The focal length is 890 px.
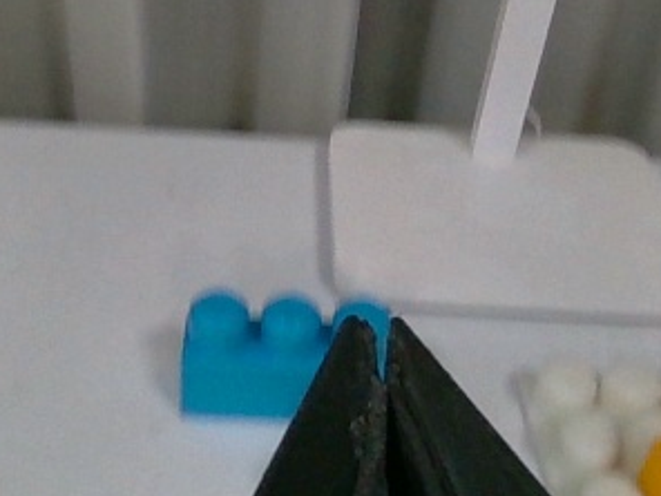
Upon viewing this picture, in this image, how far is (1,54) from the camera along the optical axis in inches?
26.09

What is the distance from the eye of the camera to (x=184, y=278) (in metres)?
0.509

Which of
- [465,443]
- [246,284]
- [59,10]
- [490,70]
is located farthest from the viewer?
[59,10]

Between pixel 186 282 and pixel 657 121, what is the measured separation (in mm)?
405

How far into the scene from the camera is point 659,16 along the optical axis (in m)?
0.670

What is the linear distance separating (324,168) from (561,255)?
0.563ft

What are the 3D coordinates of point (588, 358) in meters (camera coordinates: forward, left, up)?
(0.486, -0.136, -0.058)

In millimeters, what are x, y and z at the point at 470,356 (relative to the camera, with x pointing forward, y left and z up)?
(480, -72, -56)

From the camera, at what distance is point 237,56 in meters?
0.677

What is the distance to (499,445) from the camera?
0.080 meters

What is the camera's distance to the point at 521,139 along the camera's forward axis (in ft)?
2.060

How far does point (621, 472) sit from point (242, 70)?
0.418 metres

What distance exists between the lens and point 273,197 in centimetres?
58.0

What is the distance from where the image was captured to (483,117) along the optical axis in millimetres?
581

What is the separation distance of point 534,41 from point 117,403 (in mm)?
322

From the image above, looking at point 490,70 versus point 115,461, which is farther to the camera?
point 490,70

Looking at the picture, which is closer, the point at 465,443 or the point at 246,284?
the point at 465,443

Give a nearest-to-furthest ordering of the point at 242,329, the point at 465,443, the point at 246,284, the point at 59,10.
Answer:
the point at 465,443 → the point at 242,329 → the point at 246,284 → the point at 59,10

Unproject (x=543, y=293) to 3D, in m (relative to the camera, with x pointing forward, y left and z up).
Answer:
(0.500, -0.116, -0.024)

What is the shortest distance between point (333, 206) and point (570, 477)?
0.706ft

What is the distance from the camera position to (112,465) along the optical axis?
40.3cm

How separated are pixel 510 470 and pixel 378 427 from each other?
1.2cm
